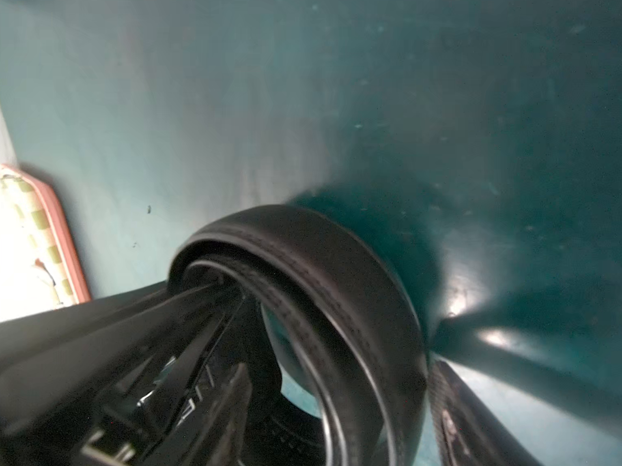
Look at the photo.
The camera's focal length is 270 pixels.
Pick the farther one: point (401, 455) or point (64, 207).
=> point (64, 207)
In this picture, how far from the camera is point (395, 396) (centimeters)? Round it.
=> ~8 cm
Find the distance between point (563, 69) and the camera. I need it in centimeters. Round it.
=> ~6 cm
